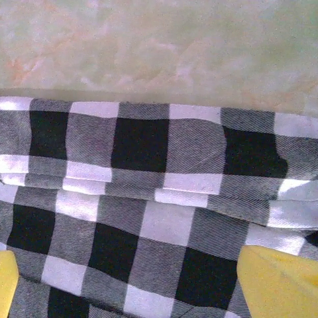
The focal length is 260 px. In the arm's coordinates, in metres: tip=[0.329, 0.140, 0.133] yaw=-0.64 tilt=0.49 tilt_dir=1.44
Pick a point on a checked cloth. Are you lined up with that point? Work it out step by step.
Checked cloth: pixel (127, 198)
Spot straight below the gripper: (163, 204)
Offset right in the picture ≈ -0.028 m
Offset up in the picture ≈ 0.004 m
Picture right, in the arm's axes = (cos(yaw), sin(yaw)) = (cos(-0.64), sin(-0.64)) = (0.802, -0.597)
Picture up, in the arm's axes = (-sin(yaw), cos(yaw)) = (0.597, 0.802)
Move = offset right · picture right + offset up · picture up = -0.028 · (0.802, -0.597) + 0.004 · (0.597, 0.802) = (-0.020, 0.020) m
Target = tip + move = (0.329, 0.140) + (-0.020, 0.020) = (0.309, 0.160) m
Length of the move = √((-0.020)² + 0.020²) = 0.028 m
Lined up (within 0.02 m)? 0.028 ≥ 0.02, so no
